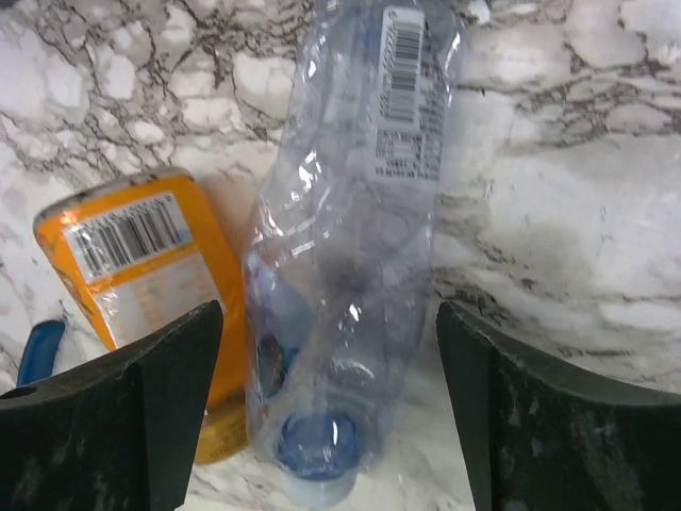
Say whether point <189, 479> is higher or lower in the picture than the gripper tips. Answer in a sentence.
Point <189, 479> is lower in the picture.

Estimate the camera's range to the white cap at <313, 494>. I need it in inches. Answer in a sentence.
The camera is 6.0 inches from the white cap at <313, 494>.

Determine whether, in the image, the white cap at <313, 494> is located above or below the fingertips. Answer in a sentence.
In the image, the white cap at <313, 494> is below the fingertips.

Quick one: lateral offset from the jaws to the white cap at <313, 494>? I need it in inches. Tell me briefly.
0.2 inches left.

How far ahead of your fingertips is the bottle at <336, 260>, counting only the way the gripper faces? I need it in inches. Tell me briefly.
0.3 inches more.

